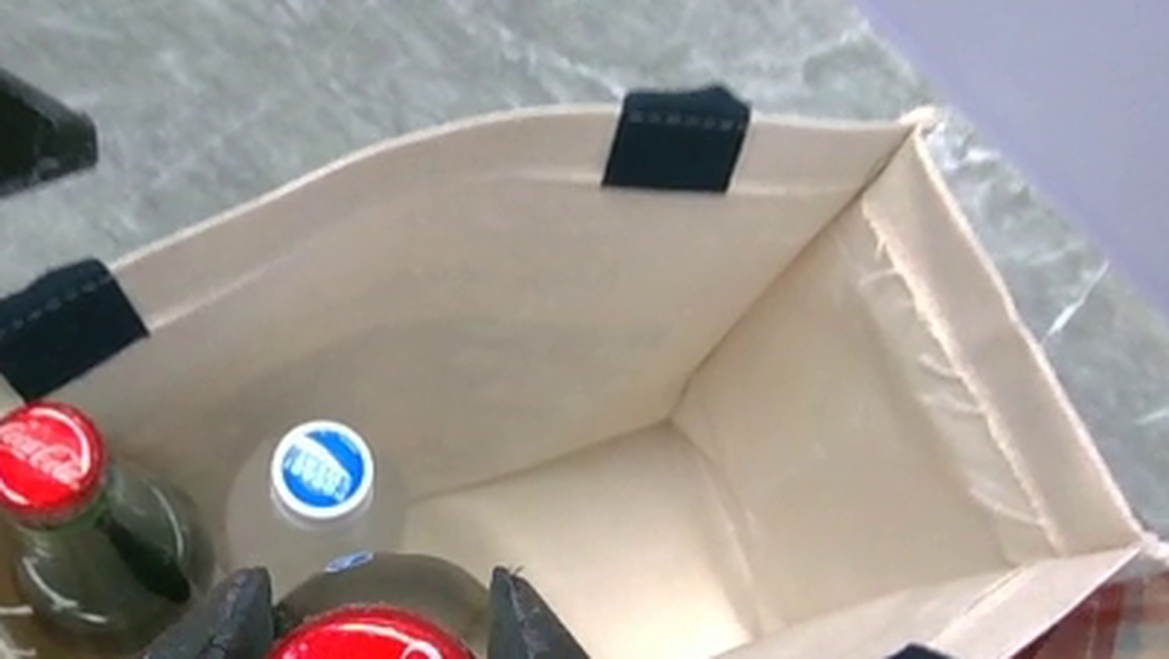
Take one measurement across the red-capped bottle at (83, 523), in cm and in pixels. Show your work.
Real span ≈ 4.5 cm
Edges: (19, 585), (141, 469)
Apparent span = √((141 - 19)² + (585 - 469)²) = 168 px
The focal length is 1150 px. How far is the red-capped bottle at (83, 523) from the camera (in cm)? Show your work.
Depth = focal length · real span / apparent span = 1150 · 4.5 / 168 = 30.8 cm
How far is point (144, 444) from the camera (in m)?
0.36
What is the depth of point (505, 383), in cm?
45.5
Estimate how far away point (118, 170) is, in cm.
59.0
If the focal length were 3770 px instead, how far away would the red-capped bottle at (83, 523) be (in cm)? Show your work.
Depth = focal length · real span / apparent span = 3770 · 4.5 / 168 = 101.0 cm
